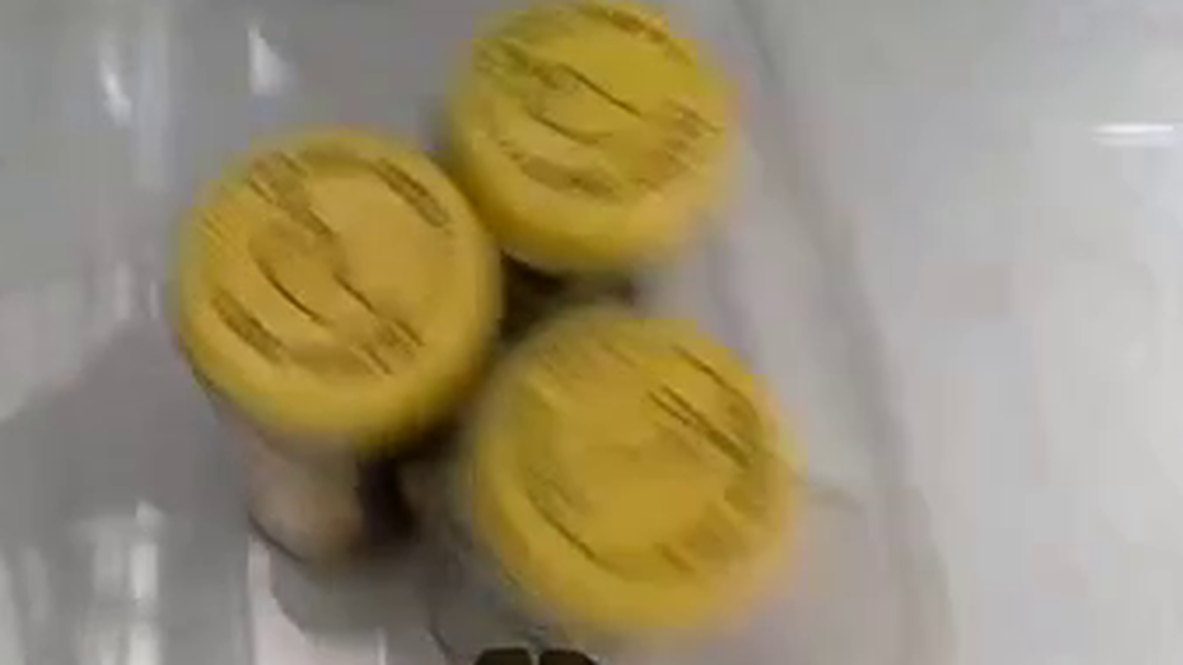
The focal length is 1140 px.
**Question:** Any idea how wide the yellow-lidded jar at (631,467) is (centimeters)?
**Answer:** roughly 4.9 centimeters

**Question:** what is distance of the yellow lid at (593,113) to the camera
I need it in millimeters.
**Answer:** The depth is 186 millimeters.

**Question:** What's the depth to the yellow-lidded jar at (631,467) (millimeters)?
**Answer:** Maybe 168 millimeters.

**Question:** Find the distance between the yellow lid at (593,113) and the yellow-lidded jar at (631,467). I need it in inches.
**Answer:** ~2.4 inches

